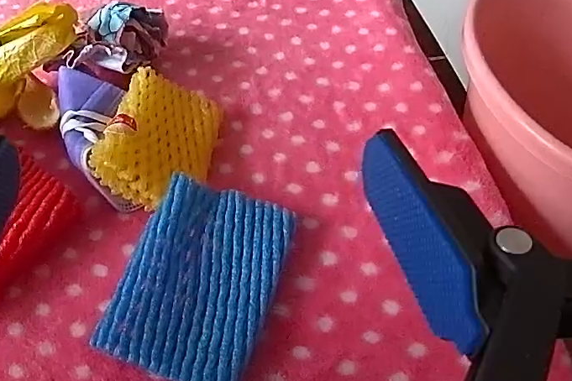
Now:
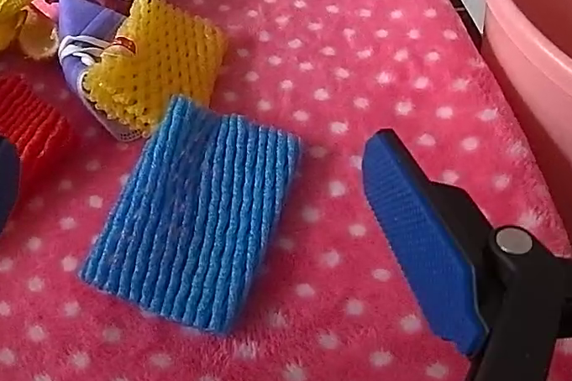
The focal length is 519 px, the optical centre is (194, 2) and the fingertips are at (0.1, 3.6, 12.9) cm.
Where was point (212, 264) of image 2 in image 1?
[215, 331]
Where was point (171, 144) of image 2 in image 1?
[174, 219]
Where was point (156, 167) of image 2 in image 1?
[160, 241]
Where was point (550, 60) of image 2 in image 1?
[530, 135]
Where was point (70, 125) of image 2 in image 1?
[73, 195]
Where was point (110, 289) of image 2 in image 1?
[120, 355]
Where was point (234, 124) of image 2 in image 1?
[232, 199]
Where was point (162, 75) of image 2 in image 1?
[162, 150]
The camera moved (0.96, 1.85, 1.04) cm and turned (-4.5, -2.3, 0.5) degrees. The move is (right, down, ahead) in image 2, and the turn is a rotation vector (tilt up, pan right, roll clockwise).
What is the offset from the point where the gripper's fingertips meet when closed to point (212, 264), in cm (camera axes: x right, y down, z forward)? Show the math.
Match in image 1: (215, 331)
Lens distortion: too large to triangulate
Depth ≈ 16.4 cm
Right of the camera ≈ 0.6 cm
Down from the camera ≈ 9.1 cm
Offset = (right, down, depth) - fingertips = (0.6, 9.1, 16.4) - (0.1, 3.6, 12.9) = (0.5, 5.5, 3.5) cm
If I closed now, would that point be between the fingertips? no
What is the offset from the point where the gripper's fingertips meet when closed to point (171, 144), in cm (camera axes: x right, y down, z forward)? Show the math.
Match in image 1: (174, 219)
Lens distortion: too large to triangulate
Depth ≈ 19.8 cm
Right of the camera ≈ -0.9 cm
Down from the camera ≈ 5.6 cm
Offset = (right, down, depth) - fingertips = (-0.9, 5.6, 19.8) - (0.1, 3.6, 12.9) = (-1.0, 2.0, 6.9) cm
If I closed now, would that point be between the fingertips? no
